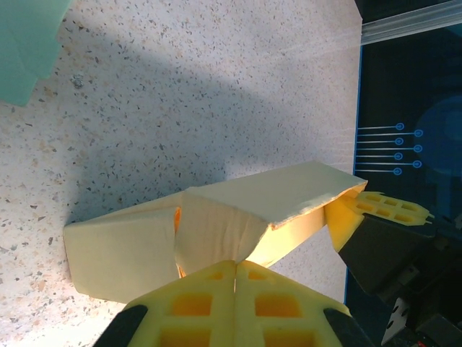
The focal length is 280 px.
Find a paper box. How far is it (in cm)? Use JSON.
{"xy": [127, 252], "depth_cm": 13.4}
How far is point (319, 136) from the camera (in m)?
0.493
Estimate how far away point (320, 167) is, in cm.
20.3
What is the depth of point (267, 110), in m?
0.346
